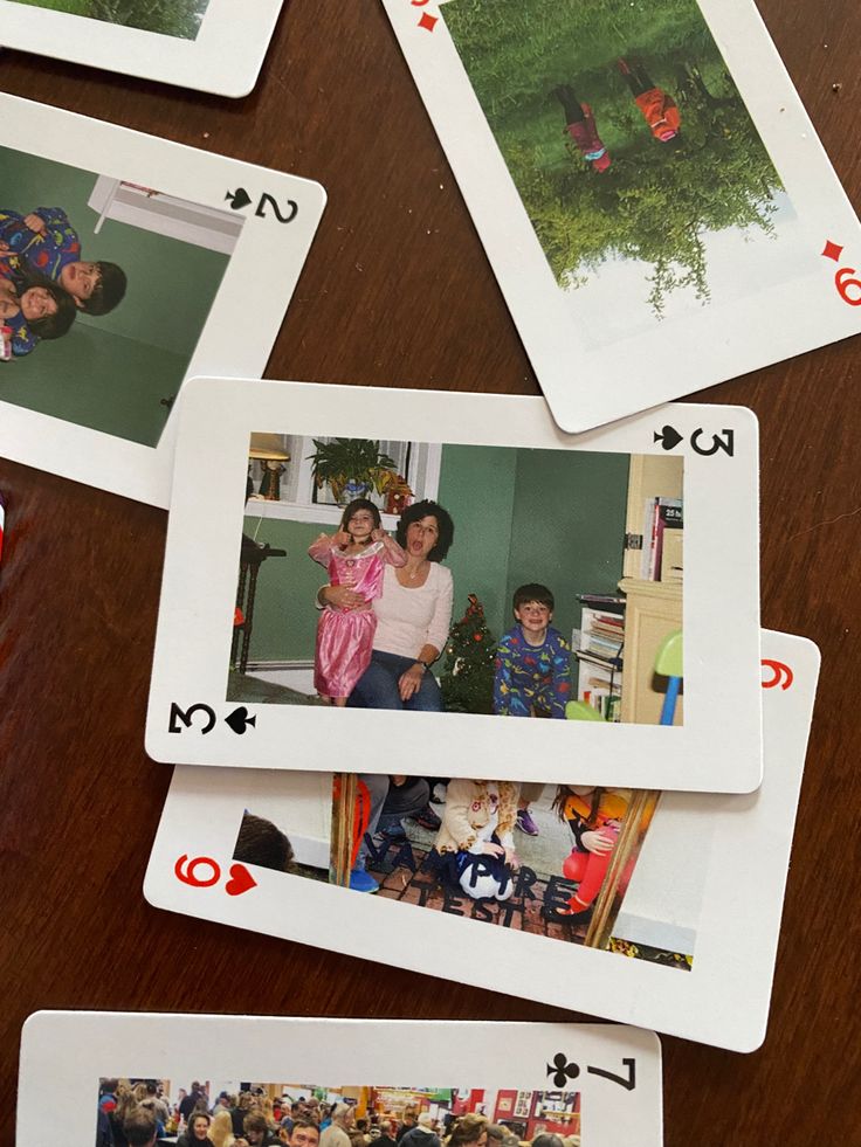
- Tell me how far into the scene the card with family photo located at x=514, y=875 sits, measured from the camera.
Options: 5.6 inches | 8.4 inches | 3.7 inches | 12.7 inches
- 8.4 inches
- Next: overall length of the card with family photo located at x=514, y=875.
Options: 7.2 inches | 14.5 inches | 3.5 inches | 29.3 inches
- 3.5 inches
